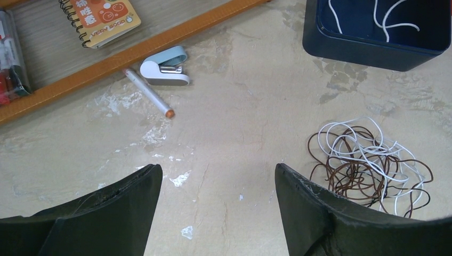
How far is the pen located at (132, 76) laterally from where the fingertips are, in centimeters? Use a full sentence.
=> The TCP must translate sideways to align with the pen located at (132, 76), by 13.0 centimeters to the left.
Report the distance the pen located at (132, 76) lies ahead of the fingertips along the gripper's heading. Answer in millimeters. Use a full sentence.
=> For the fingertips to be even with the pen located at (132, 76), the arm must advance 195 millimeters.
